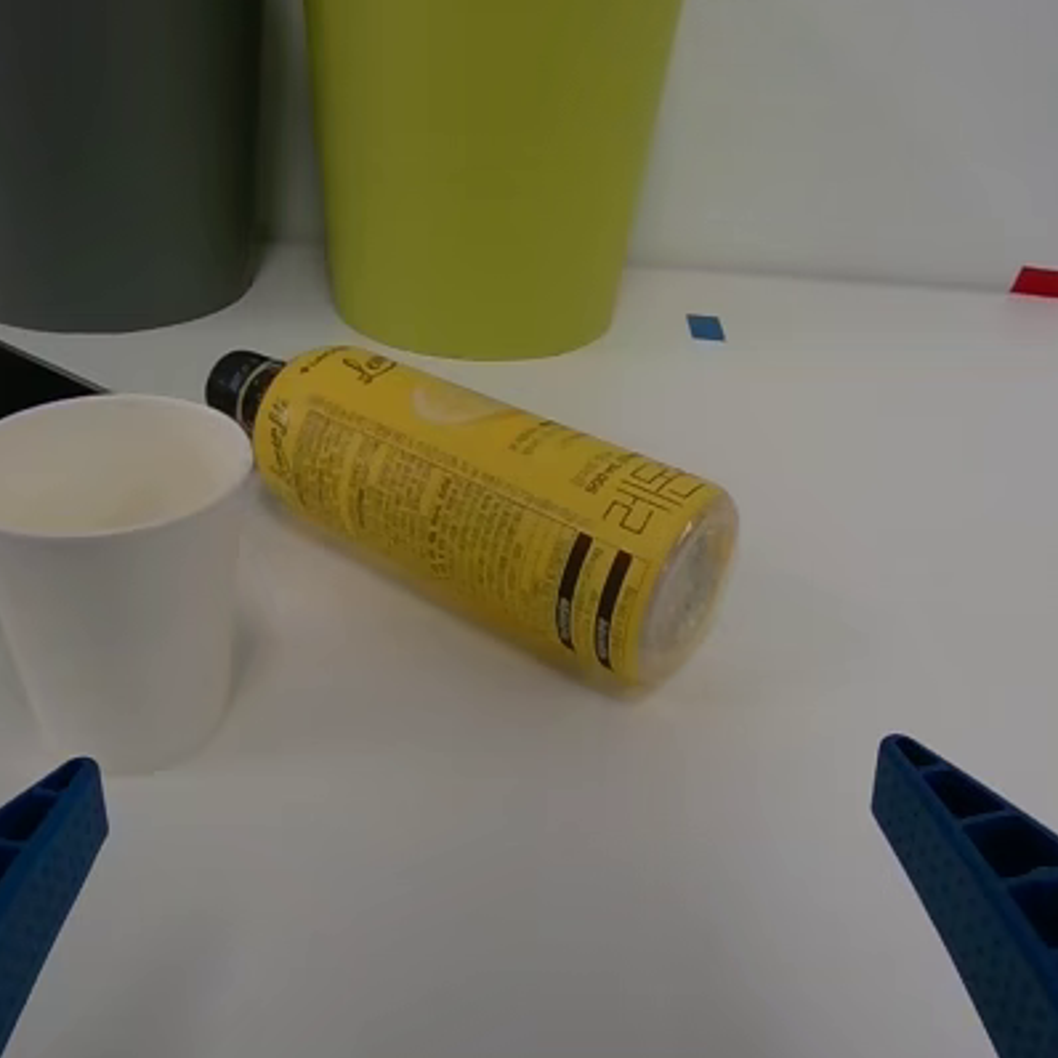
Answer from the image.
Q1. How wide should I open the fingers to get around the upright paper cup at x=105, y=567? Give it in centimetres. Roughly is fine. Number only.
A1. 6

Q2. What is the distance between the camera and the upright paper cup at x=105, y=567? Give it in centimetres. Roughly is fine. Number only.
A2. 23

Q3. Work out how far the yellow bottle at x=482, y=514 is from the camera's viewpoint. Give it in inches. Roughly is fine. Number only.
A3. 12

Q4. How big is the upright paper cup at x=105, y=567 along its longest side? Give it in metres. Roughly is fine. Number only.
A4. 0.10

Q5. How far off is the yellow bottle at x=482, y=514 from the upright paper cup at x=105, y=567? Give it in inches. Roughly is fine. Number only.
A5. 5

